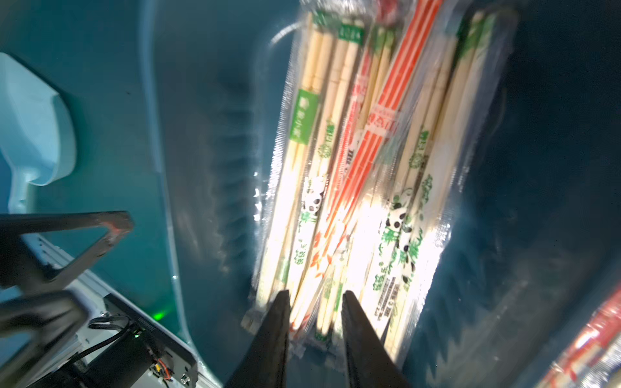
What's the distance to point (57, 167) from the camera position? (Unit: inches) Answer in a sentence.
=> The distance from the camera to point (57, 167) is 10.4 inches.
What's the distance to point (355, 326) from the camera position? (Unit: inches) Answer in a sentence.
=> Point (355, 326) is at a depth of 3.1 inches.
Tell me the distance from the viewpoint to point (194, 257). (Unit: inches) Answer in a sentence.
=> The photo places point (194, 257) at a depth of 5.5 inches.
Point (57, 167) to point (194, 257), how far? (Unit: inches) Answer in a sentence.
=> A straight line from point (57, 167) to point (194, 257) would be 10.8 inches long.
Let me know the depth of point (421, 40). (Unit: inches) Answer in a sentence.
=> From the lens, point (421, 40) is about 3.6 inches away.
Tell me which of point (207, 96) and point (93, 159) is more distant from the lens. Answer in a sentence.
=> Between point (207, 96) and point (93, 159), the one lying at greater depth is point (93, 159).
